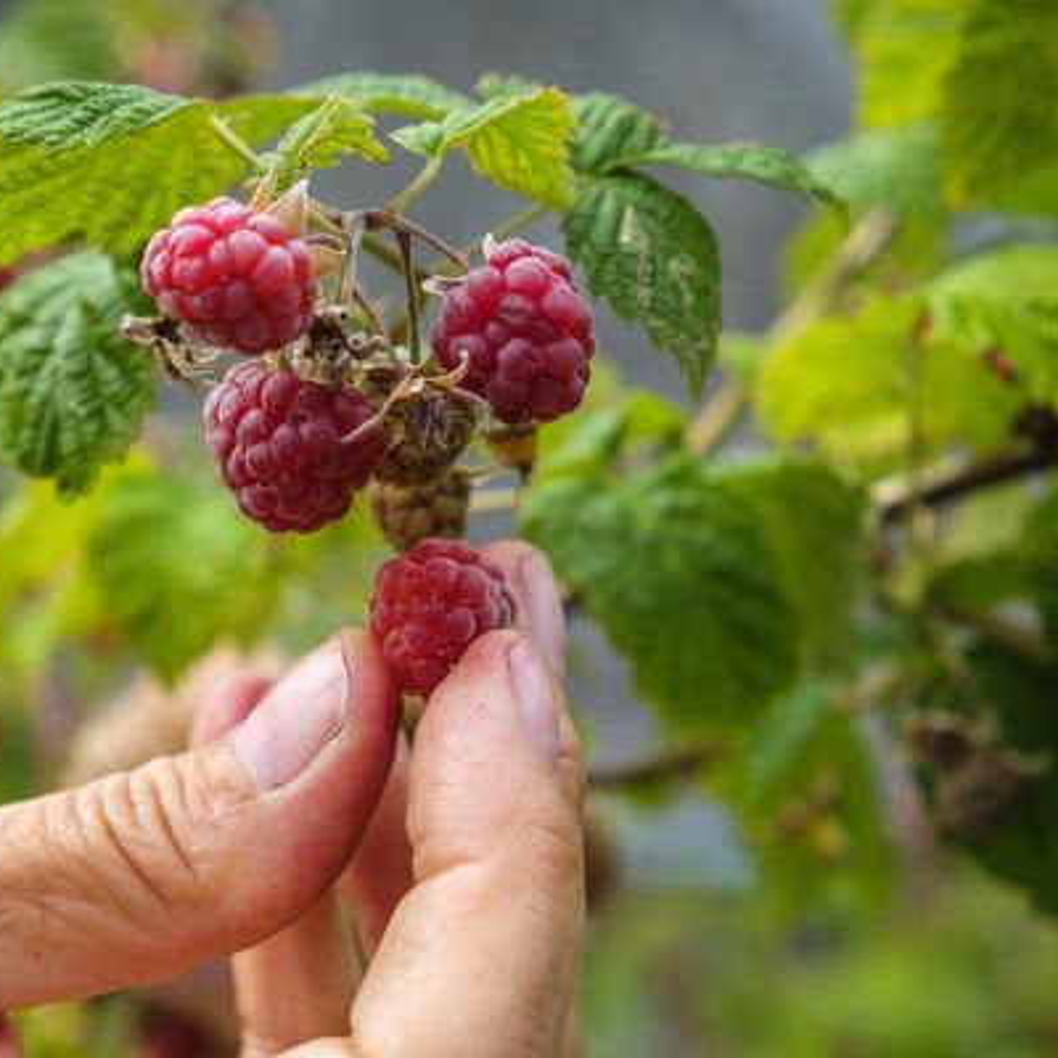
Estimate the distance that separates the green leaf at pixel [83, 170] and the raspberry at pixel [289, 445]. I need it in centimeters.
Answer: Close to 5.5 centimeters.
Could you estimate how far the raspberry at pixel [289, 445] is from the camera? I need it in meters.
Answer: Roughly 0.282 meters.
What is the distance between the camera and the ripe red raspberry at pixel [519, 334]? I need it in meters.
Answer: I'd say 0.282 meters.
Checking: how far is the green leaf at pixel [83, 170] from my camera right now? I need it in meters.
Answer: The depth is 0.318 meters.
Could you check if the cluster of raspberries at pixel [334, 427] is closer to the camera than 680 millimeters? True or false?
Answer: true
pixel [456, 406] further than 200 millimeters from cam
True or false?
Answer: true
